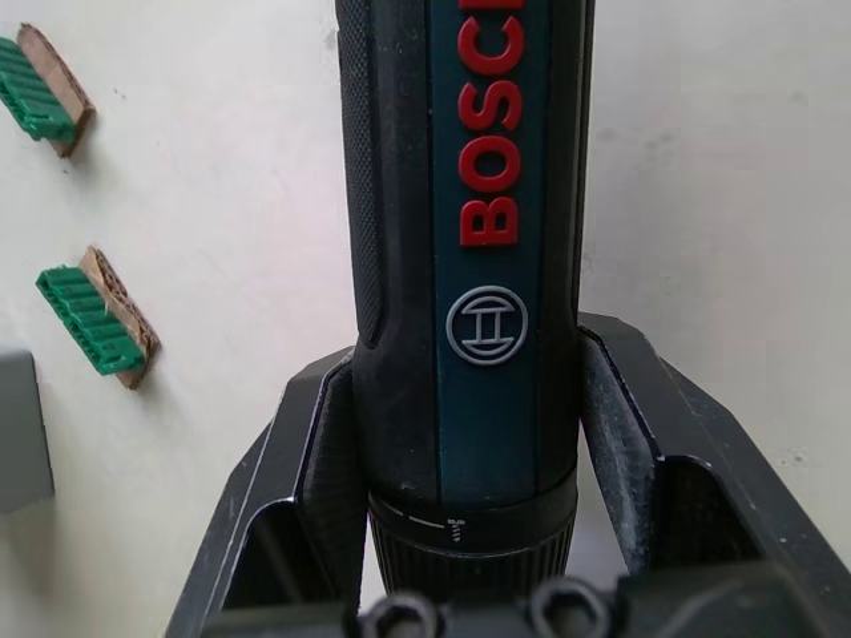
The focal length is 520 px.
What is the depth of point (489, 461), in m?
0.075
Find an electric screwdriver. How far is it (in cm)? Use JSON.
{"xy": [466, 92], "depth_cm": 6.2}
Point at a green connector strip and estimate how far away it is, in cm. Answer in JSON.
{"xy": [99, 332], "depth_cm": 17.8}
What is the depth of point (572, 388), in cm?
8.0
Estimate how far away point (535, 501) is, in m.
0.079
